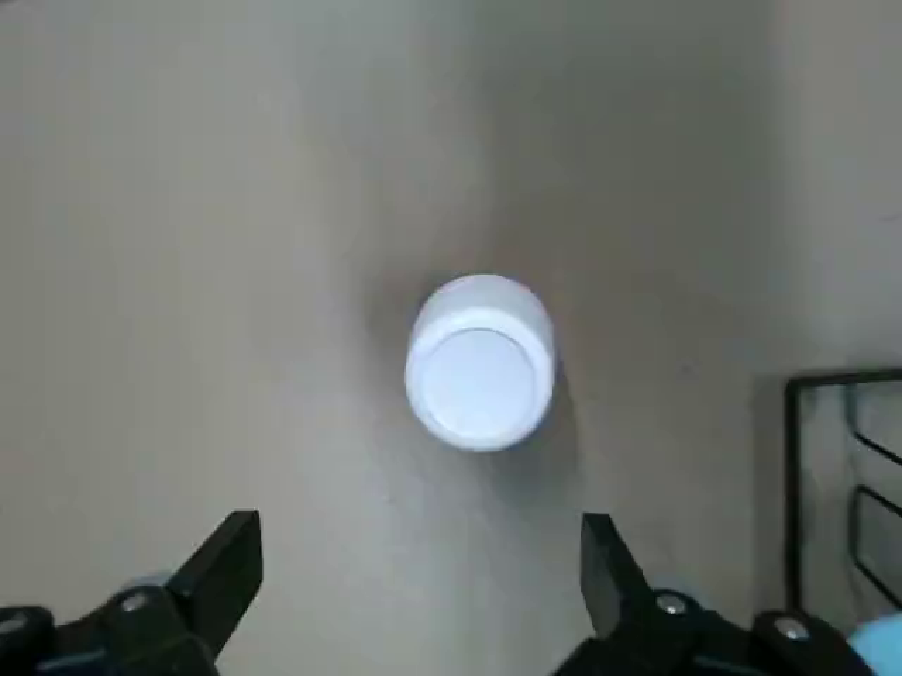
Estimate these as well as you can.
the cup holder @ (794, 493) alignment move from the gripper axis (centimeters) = right: 19 and down: 4
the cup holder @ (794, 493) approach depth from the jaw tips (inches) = 5
